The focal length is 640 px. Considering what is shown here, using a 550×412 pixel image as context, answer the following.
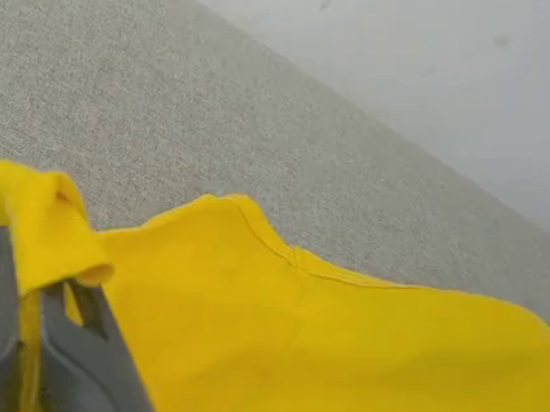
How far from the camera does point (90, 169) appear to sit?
225 mm

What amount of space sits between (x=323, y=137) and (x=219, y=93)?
72mm

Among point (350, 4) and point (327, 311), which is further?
point (350, 4)

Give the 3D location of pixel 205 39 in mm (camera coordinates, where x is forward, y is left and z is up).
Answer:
(351, 36, 90)

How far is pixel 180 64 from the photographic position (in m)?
0.31

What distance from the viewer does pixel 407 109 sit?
0.61 meters

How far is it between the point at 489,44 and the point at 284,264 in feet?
1.23

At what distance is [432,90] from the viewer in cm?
59.4

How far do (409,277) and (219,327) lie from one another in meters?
0.14

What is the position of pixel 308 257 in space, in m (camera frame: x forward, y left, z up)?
(0.268, -0.011, -0.020)

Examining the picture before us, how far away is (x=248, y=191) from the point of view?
0.925ft

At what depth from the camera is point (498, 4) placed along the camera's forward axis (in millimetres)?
534

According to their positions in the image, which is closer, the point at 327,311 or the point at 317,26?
the point at 327,311

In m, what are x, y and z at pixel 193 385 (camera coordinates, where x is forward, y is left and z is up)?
(0.198, 0.024, -0.054)

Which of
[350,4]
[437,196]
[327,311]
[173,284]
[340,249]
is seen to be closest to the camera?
[173,284]

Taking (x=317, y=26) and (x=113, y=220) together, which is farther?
(x=317, y=26)

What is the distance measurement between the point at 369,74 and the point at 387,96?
2.9cm

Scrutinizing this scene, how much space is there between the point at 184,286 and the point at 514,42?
0.43 metres

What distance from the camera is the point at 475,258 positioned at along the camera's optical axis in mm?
397

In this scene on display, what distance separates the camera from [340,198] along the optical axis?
1.090 ft

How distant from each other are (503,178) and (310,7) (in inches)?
9.96

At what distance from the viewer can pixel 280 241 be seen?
0.26 meters

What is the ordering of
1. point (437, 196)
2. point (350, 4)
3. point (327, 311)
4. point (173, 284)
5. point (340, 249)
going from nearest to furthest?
point (173, 284) → point (327, 311) → point (340, 249) → point (437, 196) → point (350, 4)
